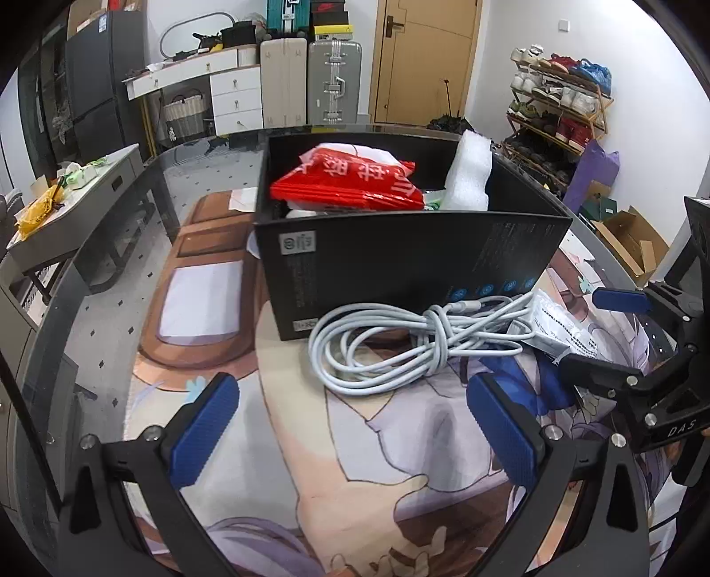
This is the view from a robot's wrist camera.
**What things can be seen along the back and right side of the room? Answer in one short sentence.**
There are suitcases, a white desk with drawers, a door, a rack of shoes and an open cardboard box.

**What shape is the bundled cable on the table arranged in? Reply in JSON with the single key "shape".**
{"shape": "oval coil"}

**How far away does the spot at pixel (196, 315) sit from the point where this was shot?**
14.9 centimeters.

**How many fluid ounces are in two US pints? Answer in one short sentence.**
Two US pints are 32 US fluid ounces.

**Give me the range from the camera to the spot at pixel (385, 187).**
The depth is 10.1 centimeters.

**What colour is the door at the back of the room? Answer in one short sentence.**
The door is a light brown wood colour.

